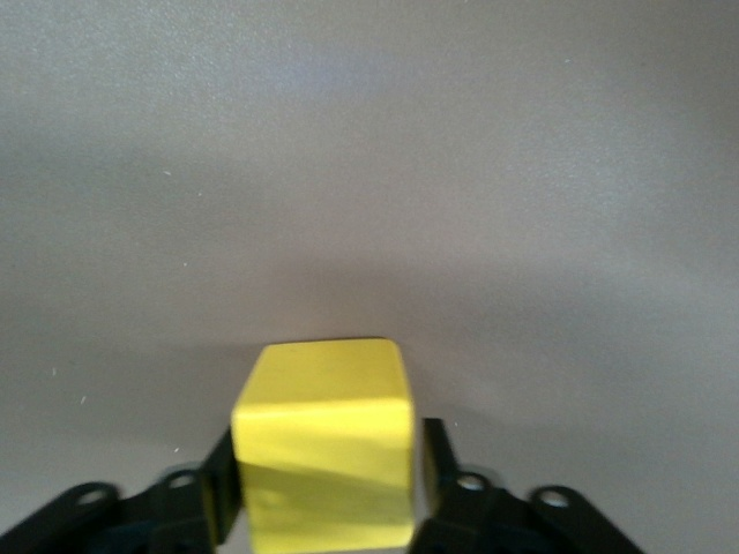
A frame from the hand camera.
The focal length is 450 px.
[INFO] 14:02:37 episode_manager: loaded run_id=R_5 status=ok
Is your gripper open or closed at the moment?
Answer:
It is partly open, with its two fingers on either side of a yellow block.
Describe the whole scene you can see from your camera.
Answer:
A bright yellow block sits between two black gripper fingers at the bottom of the view. Behind it is a plain grey surface with soft shadows and a few tiny pale specks. Nothing else is in sight.
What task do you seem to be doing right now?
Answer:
Picking up or placing an object
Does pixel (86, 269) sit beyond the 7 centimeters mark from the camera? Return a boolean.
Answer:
true
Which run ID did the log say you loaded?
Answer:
R_5
